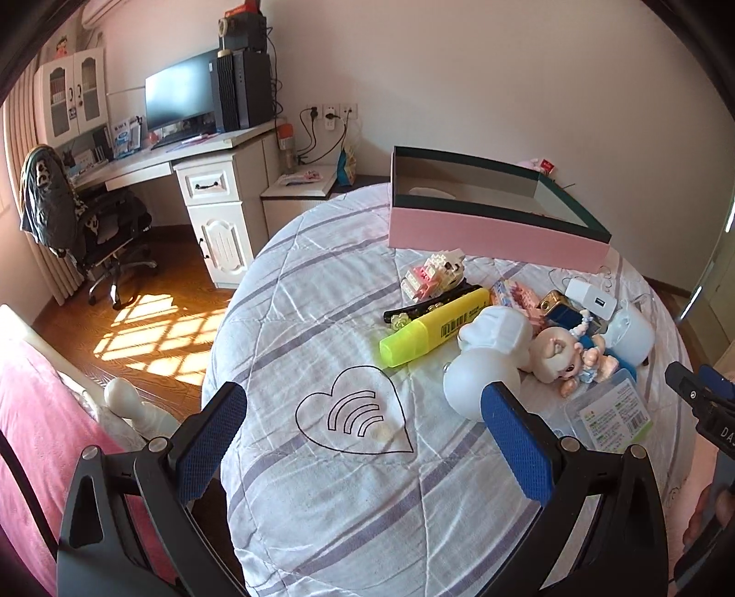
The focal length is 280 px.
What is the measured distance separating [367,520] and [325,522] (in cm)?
2.1

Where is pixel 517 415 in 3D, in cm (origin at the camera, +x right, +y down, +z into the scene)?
(5.2, 3.8, 7.9)

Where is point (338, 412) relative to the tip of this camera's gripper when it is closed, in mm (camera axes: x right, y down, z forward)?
(-13, 30, 27)

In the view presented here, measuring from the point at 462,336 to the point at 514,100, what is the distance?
1.469 m

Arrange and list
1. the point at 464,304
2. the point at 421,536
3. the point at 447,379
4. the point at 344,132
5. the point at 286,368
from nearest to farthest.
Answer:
1. the point at 421,536
2. the point at 447,379
3. the point at 286,368
4. the point at 464,304
5. the point at 344,132

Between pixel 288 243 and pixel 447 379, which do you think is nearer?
pixel 447 379

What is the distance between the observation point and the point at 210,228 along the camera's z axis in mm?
1067

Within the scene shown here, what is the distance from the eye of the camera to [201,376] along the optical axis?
3.128 feet

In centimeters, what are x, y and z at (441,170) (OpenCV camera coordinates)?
(13.7, -22.7, 43.5)

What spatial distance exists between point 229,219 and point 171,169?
35.2cm

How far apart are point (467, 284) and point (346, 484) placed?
0.185 m

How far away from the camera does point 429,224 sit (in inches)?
10.58

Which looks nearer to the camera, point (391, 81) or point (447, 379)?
point (447, 379)

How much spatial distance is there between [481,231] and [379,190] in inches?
7.65

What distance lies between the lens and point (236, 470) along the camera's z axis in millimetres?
134

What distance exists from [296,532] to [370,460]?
0.191 ft

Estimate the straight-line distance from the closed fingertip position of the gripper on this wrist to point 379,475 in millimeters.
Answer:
57

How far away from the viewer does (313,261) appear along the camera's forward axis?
26.4 cm

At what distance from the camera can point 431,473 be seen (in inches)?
5.10

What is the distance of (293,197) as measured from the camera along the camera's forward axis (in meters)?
1.102

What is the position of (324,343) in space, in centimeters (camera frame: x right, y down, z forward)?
(-2.6, 2.9, 19.5)

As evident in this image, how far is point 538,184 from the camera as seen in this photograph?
41.5cm

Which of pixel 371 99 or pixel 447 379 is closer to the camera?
pixel 447 379

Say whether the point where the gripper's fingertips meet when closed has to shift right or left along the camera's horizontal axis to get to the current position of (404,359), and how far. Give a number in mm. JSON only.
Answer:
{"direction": "right", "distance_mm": 28}

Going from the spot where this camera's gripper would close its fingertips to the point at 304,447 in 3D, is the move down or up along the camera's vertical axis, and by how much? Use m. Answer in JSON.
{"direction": "down", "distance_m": 0.046}

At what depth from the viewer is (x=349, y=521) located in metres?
0.111

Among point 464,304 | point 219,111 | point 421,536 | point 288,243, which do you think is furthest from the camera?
point 219,111
